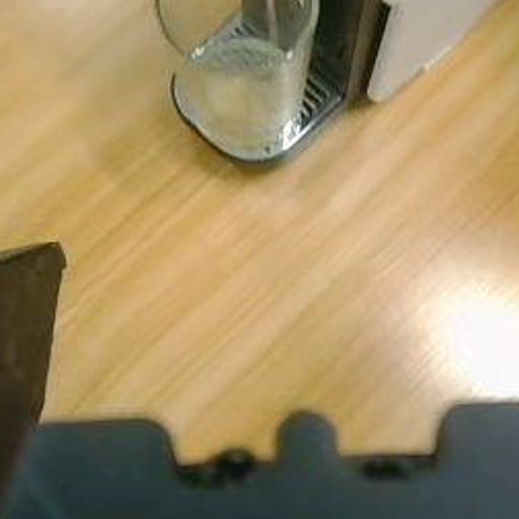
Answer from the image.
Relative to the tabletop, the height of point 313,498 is 0.285 meters.
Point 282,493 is 0.284 meters above the tabletop.
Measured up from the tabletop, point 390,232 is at 0.000 meters.
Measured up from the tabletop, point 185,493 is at 0.283 meters.
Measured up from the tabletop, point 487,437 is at 0.282 meters.
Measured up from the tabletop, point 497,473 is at 0.285 meters.
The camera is 0.338 meters above the tabletop.
